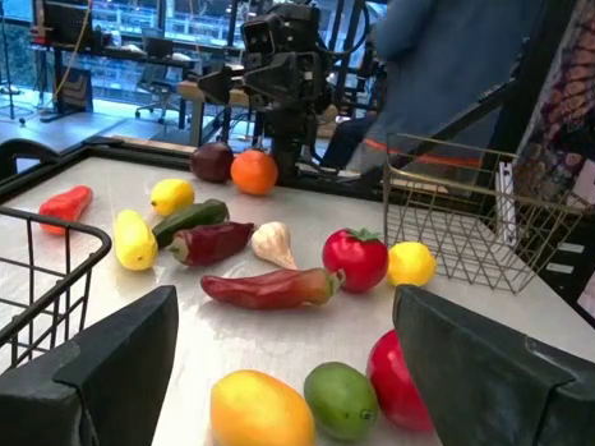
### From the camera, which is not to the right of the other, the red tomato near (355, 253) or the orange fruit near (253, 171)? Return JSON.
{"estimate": "the orange fruit"}

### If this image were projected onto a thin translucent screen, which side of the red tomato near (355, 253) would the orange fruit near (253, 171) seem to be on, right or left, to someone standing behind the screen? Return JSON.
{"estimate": "right"}

